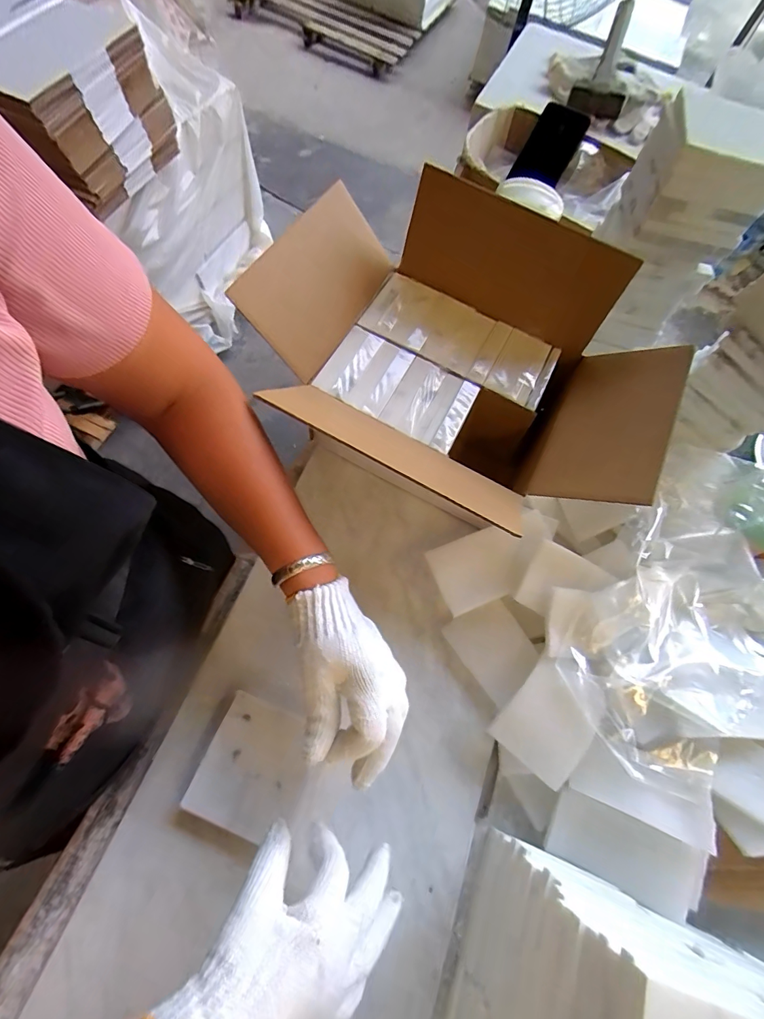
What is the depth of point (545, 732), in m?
0.41
